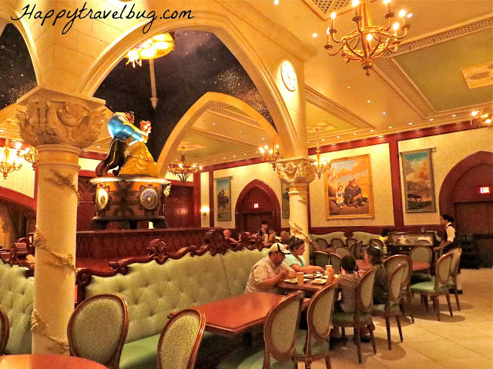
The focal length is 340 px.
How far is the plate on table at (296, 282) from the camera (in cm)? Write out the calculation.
Edges: (283, 281), (308, 281)
Physical span ≈ 30.4 cm
Apparent span = 308 − 283 = 25 px
Distance from the camera = focal length × physical span ÷ apparent span = 340 × 30.4 ÷ 25 = 413.4 cm
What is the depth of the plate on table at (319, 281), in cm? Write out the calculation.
Edges: (312, 280), (325, 282)
Physical span ≈ 17.0 cm
Apparent span = √((325 − 312)² + (282 − 280)²) = 13 px
Distance from the camera = focal length × physical span ÷ apparent span = 340 × 17.0 ÷ 13 = 444.6 cm
